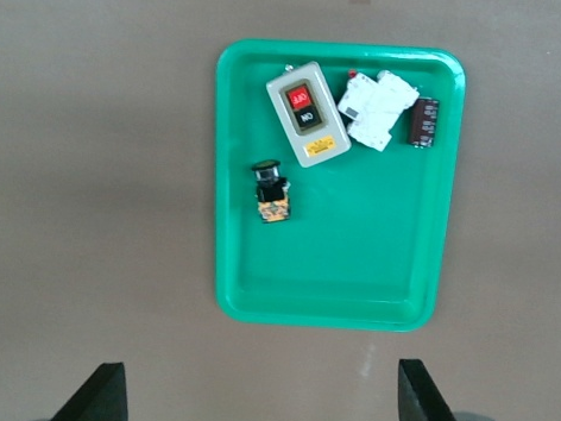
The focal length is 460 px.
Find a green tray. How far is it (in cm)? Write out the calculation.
Position in the image: (352, 262)
Edges: (326, 326), (342, 44)
Size in pixels = √((342 - 326)² + (326 - 44)²) = 282 px
True size ≈ 33.0 cm
Distance = focal length · true size / size in pixels = 460 · 33.0 / 282 = 53.8 cm
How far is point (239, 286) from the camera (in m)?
0.577
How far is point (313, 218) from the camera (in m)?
0.555
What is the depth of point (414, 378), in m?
0.133
